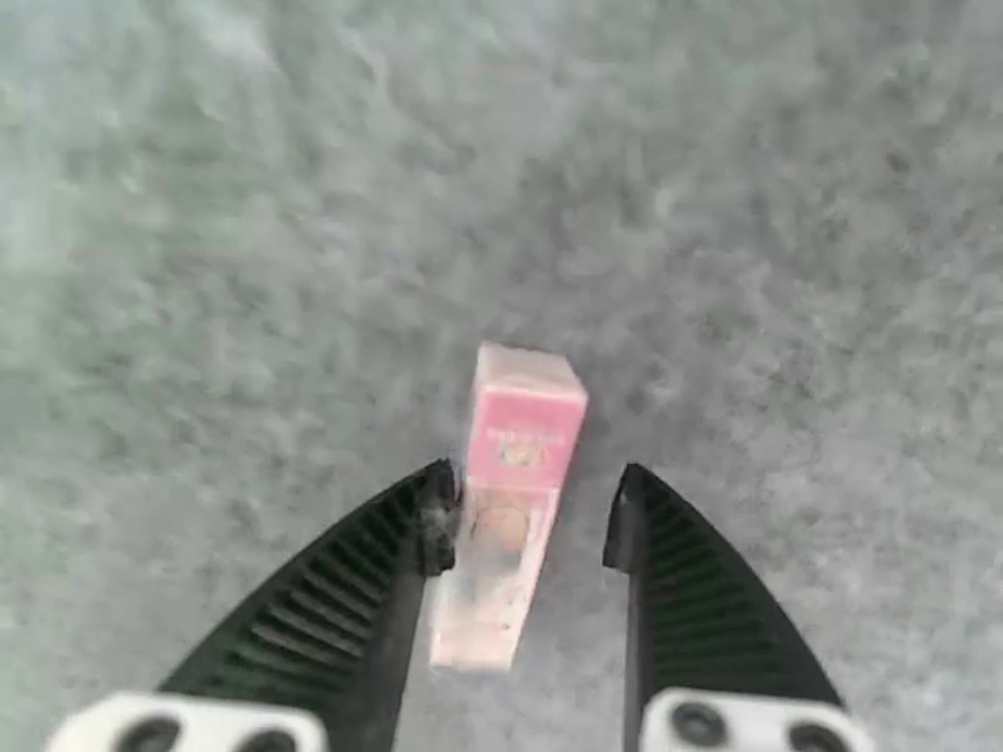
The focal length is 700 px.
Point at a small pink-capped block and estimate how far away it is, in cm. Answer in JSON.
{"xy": [525, 414], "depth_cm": 10.2}
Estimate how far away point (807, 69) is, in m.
0.10
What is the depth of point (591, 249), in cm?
11.3
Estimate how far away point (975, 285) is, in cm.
11.4
